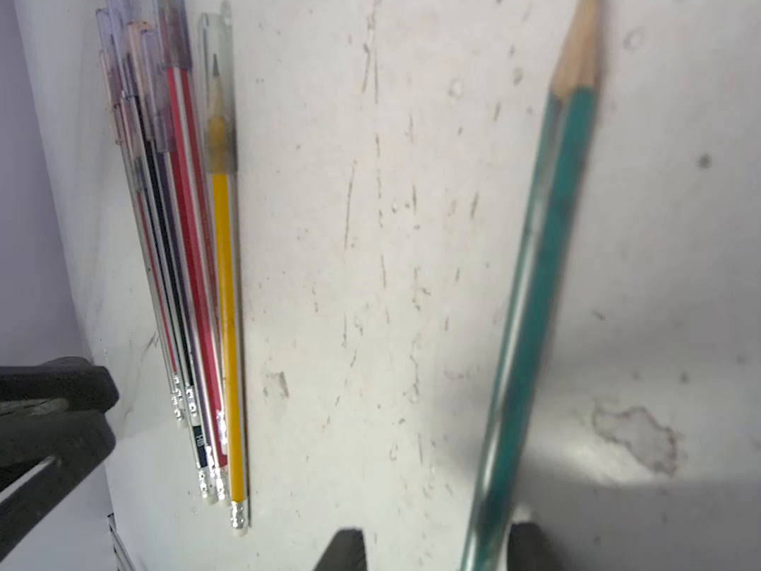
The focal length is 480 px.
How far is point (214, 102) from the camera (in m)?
0.163
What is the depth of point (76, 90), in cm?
36.3
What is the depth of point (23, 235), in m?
0.569
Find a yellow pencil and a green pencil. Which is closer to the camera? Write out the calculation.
Yellow pencil: at (217, 131), depth ≈ 16.5 cm
Green pencil: at (570, 110), depth ≈ 7.4 cm
Depths: 7.4 < 16.5
Answer: green pencil
